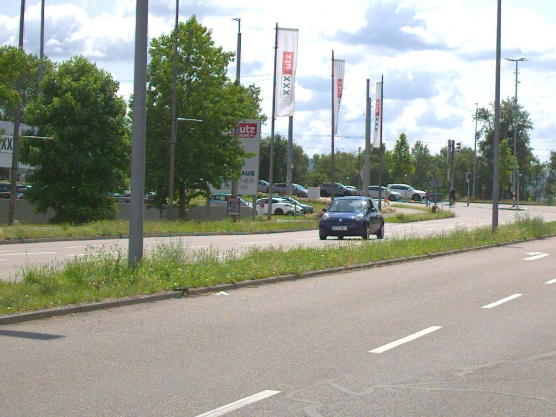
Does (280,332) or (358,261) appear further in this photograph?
(358,261)

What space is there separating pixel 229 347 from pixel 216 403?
11.2 ft

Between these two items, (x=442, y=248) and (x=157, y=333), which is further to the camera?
(x=442, y=248)

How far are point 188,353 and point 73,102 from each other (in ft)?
161

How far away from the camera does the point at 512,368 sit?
13.5m

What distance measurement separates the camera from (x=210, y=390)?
1130cm

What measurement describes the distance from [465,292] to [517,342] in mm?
6702

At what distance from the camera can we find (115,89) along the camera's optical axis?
62.9 meters

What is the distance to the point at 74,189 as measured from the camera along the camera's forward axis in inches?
2468

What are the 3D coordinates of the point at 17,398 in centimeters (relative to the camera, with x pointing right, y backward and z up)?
(-178, -1043, -129)

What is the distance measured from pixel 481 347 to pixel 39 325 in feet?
14.5

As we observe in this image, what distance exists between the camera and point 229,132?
2922 inches

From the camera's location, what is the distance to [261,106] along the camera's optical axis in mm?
75486

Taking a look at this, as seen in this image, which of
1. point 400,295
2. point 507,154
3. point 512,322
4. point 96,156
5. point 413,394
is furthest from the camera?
point 96,156

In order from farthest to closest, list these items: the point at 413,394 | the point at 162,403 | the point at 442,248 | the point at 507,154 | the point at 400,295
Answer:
1. the point at 507,154
2. the point at 442,248
3. the point at 400,295
4. the point at 413,394
5. the point at 162,403

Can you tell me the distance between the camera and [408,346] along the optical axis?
1500cm

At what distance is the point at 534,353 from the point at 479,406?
149 inches

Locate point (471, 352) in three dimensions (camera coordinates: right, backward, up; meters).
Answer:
(1.89, -14.74, -1.40)

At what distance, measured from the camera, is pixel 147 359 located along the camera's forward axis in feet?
42.2

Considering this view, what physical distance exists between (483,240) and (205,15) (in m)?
37.6

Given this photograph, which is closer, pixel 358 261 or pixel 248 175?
pixel 358 261

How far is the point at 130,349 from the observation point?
13.4 m

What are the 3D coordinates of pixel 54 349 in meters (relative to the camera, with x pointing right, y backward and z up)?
(-1.94, -13.22, -1.22)
